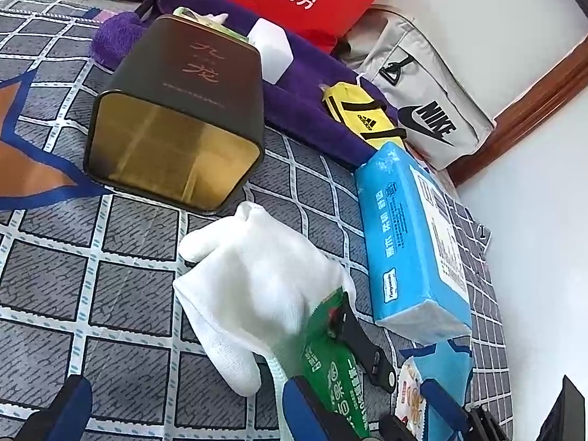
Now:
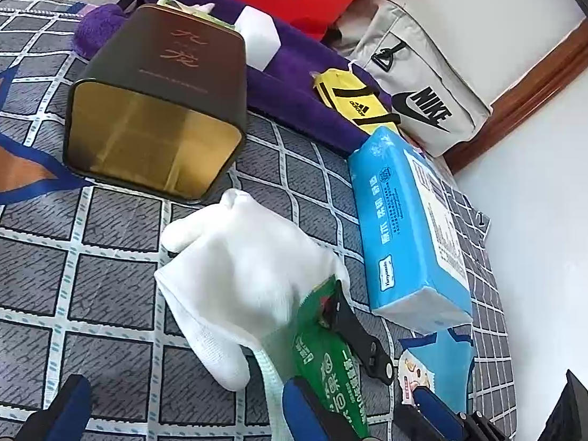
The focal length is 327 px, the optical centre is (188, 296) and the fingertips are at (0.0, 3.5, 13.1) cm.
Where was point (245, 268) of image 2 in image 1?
[259, 279]
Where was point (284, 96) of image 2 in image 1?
[294, 109]
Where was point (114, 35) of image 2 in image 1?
[134, 45]
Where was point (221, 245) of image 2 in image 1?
[236, 256]
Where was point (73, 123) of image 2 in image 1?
[96, 132]
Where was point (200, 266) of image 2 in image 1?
[216, 276]
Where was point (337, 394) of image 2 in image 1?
[341, 401]
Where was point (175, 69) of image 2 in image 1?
[196, 84]
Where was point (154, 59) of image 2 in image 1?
[176, 72]
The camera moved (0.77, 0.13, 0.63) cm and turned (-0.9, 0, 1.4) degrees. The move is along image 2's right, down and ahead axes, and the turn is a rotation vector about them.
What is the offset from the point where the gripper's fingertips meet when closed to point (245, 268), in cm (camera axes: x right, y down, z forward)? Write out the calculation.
In image 1: (259, 279)
Lens distortion: small
With the camera's turn undone = (259, 279) rotated by (0.9, 0, -1.4) degrees = (259, 272)
Disparity in x = 259 − 245 = 14 px
Pixels from centre = 259 − 188 = 71 px
Depth = (focal length × move right − pixels from centre × move ahead) / disparity = (327 × 0.77 − 71 × 0.63) / 14 = (251.79 − 44.73) / 14 = 207.06 / 14 = 14.8 cm
Right of the camera = (x − centre x) × depth / focal length = (245 − 188) × 14.8 / 327 = 2.6 cm
Down from the camera = (y − centre y) × depth / focal length = (268 − 296) × 14.8 / 327 = -1.3 cm
Offset = (right, down, depth) − fingertips = (2.6, -1.3, 14.8) − (0.0, 3.5, 13.1) = (2.6, -4.8, 1.7) cm
Between the fingers? no
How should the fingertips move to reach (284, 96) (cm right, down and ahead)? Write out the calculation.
In image 1: (294, 109)
Lens distortion: too large to triangulate
Depth ≈ 21.3 cm
Right of the camera ≈ 7.6 cm
Down from the camera ≈ -15.6 cm
Offset = (right, down, depth) − fingertips = (7.6, -15.6, 21.3) − (0.0, 3.5, 13.1) = (7.6, -19.1, 8.2) cm
Between the fingers? no
